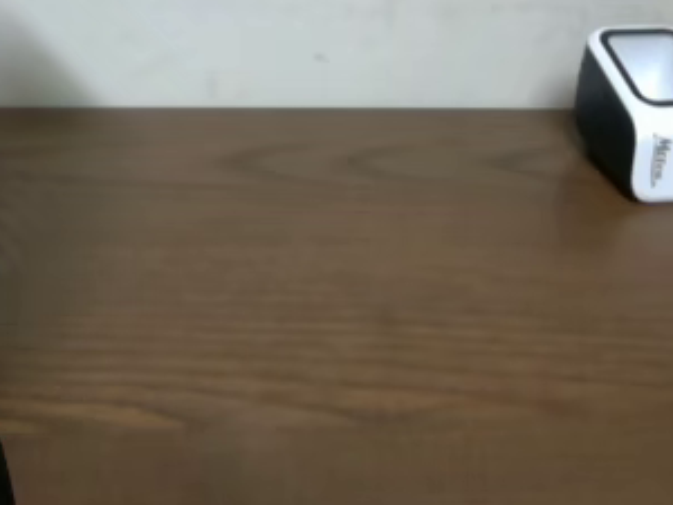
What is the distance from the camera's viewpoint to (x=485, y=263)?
1.411 ft

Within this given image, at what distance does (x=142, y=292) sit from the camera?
0.40 m

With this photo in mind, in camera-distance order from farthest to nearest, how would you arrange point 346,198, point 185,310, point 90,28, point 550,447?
1. point 90,28
2. point 346,198
3. point 185,310
4. point 550,447

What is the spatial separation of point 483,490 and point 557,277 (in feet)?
0.53

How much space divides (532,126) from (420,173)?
13.3cm

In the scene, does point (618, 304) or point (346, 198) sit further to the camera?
point (346, 198)

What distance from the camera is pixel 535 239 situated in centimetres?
45.5

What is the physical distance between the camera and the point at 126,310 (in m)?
0.39

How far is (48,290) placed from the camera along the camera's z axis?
0.40 meters

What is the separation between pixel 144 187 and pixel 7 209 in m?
0.09

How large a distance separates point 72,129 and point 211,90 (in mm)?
114

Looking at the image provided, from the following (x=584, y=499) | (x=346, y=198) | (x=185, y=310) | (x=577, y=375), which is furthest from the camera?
(x=346, y=198)

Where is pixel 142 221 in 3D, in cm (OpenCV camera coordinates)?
(-12.2, -2.0, 46.3)

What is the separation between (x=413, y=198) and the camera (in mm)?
491

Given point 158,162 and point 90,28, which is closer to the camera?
point 158,162

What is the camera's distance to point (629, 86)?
48.3 centimetres

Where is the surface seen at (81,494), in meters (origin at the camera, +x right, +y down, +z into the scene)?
(-0.101, 0.096, 0.295)

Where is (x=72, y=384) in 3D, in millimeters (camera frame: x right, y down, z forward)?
(-122, 61, 344)

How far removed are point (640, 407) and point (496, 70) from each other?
13.70 inches

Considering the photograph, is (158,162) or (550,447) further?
(158,162)

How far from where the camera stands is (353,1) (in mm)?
565

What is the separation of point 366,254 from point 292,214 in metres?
0.06

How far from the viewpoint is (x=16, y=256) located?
16.83 inches
